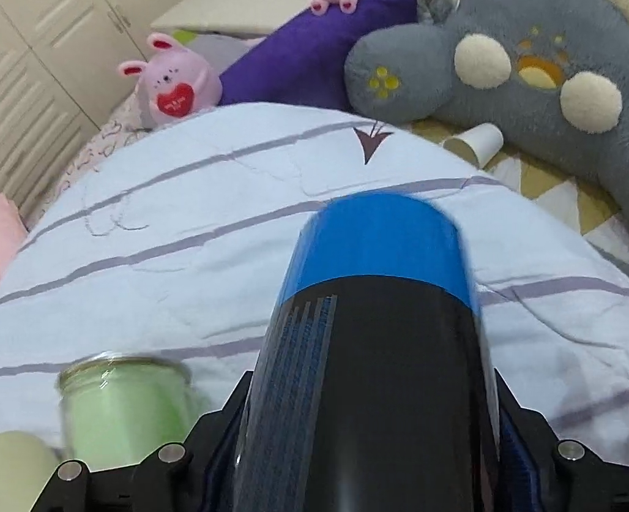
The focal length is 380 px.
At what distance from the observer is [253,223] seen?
0.208 meters

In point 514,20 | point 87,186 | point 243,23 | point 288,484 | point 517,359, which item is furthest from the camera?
point 243,23

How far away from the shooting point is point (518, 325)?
140 millimetres

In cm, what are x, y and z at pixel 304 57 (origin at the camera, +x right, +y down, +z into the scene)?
(-2.5, -32.1, 55.4)

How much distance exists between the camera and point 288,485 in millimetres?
61

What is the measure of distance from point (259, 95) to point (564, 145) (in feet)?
1.548

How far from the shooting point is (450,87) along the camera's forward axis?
1.783 feet

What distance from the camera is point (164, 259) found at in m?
0.219

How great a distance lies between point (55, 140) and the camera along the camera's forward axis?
1.425 meters

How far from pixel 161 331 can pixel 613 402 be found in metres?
0.227

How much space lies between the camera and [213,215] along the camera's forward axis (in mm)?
221

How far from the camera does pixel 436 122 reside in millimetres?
621

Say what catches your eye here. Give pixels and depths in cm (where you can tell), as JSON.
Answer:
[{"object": "white striped quilt", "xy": [181, 244], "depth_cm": 21.9}, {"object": "green glass jar", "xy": [126, 410]}, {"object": "blue band", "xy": [380, 242]}]

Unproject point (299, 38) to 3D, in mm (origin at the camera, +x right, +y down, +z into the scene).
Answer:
(-36, -364, 559)

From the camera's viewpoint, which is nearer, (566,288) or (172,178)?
(566,288)

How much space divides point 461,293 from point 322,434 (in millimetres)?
52

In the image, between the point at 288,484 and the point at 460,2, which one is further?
the point at 460,2

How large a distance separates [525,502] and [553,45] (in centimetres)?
57.0
